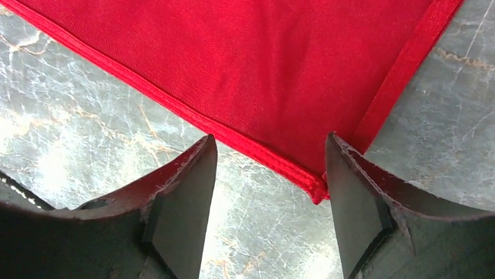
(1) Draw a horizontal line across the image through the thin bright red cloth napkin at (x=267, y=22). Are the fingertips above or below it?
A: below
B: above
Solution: A: below
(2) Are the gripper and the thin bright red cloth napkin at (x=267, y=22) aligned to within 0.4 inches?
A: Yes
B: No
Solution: B: No
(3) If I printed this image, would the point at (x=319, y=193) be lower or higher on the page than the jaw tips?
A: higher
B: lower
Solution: B: lower
